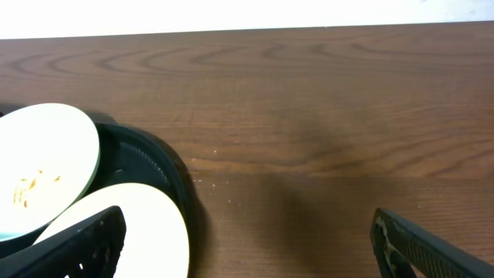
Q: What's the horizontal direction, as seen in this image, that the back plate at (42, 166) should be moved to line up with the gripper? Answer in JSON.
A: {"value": "right"}
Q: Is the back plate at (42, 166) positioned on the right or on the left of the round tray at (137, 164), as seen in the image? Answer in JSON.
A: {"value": "left"}
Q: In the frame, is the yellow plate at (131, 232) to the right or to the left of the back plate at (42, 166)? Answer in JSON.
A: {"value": "right"}
